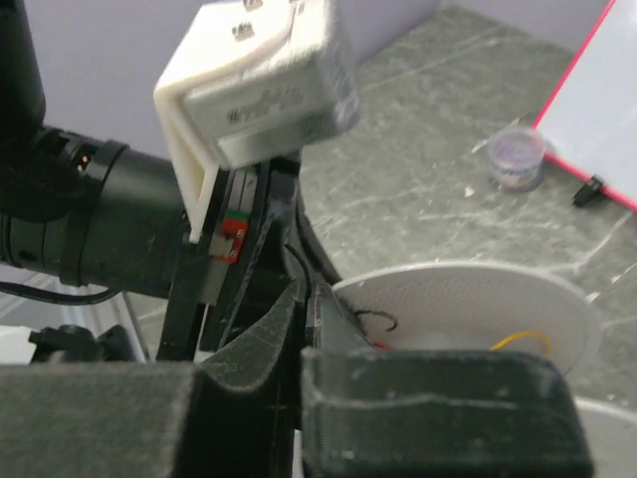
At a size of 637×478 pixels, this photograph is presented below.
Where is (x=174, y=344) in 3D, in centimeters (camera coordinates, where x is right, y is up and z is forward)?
(-5.9, -4.3, 17.9)

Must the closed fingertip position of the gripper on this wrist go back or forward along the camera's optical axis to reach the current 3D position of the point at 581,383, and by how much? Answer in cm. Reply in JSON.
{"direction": "forward", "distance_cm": 23.0}

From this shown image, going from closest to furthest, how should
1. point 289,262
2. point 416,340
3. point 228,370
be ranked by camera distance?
point 228,370 → point 289,262 → point 416,340

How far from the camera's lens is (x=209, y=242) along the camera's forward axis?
140 millimetres

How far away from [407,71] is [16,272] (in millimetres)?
686

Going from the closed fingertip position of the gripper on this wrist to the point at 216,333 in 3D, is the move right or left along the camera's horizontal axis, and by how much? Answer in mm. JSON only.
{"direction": "left", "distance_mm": 41}

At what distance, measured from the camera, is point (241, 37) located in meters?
0.103

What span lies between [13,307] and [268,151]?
719 mm

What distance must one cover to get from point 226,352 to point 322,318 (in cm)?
2.6

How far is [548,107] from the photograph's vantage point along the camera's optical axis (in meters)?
0.487

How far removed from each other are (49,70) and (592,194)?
0.637 meters

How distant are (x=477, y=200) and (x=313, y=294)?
43.9 centimetres

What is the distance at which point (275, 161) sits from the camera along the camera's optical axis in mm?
165

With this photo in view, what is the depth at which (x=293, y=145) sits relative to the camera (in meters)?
0.117

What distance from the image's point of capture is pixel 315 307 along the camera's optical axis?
11.3 cm

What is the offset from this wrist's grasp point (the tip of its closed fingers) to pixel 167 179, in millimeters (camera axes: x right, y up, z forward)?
(-55, 40, 15)

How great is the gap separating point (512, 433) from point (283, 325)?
73 millimetres

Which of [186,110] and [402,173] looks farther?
[402,173]

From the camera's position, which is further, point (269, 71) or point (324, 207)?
point (324, 207)

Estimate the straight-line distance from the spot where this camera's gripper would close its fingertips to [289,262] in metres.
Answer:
0.018

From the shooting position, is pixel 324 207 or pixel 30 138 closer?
pixel 30 138

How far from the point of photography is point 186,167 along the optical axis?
12.0 cm

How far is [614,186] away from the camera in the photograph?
1.440 ft

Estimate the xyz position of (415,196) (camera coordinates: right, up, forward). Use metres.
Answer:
(0.123, 0.054, 0.545)

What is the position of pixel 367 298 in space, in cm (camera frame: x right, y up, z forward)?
(2.4, -2.9, 20.9)

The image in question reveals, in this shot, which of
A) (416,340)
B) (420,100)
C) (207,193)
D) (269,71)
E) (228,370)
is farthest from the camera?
(420,100)

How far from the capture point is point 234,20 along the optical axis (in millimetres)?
109
